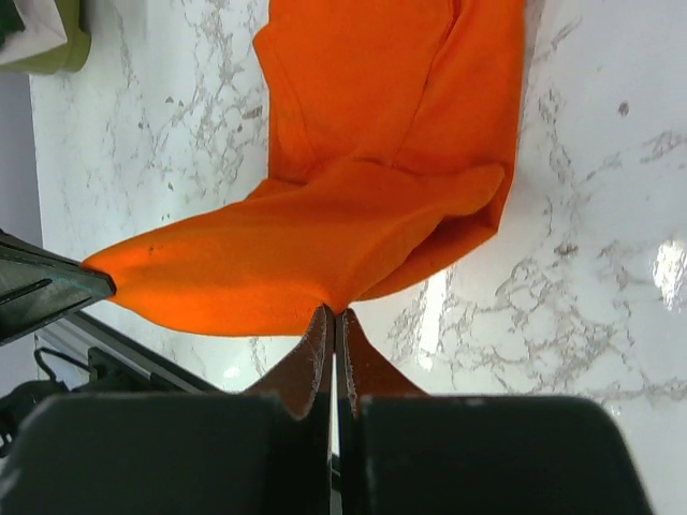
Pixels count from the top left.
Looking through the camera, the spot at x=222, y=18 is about 0.386 metres away.
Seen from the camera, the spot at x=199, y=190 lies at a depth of 0.442 metres.
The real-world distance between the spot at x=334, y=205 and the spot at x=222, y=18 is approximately 0.244 metres.
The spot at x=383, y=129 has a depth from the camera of 0.295 metres.
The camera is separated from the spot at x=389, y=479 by 0.030 metres.
